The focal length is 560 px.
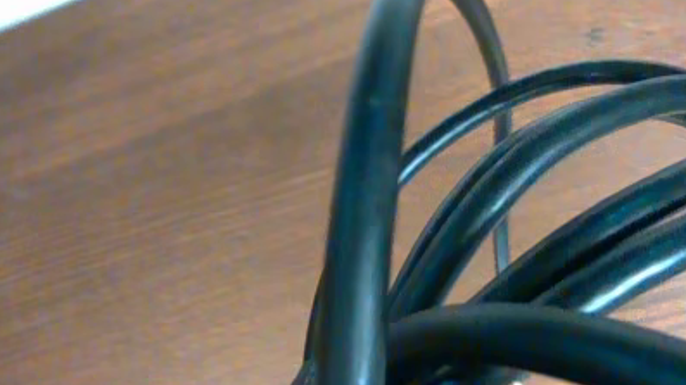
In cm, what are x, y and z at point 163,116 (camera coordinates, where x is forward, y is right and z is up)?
(49.2, -15.5, 6.6)

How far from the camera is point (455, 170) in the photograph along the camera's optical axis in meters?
0.422

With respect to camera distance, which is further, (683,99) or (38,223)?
(38,223)

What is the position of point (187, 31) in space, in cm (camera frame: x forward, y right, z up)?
(49.9, -13.6, 14.1)

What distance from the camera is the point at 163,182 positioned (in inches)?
18.98

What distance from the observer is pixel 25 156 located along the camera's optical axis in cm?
52.1

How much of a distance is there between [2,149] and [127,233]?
156 millimetres

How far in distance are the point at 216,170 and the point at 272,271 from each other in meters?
0.098

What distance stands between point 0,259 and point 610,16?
55.0 cm

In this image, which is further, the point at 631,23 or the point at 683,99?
the point at 631,23

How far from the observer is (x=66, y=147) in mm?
511

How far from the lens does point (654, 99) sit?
9.7 cm

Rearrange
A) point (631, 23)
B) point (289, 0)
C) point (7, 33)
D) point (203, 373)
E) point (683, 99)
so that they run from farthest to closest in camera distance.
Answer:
point (7, 33)
point (289, 0)
point (203, 373)
point (631, 23)
point (683, 99)

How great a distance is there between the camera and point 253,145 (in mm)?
467

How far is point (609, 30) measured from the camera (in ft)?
1.350

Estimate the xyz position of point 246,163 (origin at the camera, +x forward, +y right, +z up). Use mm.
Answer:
(466, -79, 24)

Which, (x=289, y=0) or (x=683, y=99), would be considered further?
(x=289, y=0)

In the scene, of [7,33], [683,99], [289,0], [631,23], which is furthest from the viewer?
[7,33]

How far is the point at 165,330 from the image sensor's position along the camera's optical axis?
0.460 m

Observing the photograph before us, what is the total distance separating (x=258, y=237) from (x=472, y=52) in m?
0.224

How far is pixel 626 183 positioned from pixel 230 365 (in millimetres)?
328

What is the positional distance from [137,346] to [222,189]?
0.145 m

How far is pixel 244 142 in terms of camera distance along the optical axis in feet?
1.542
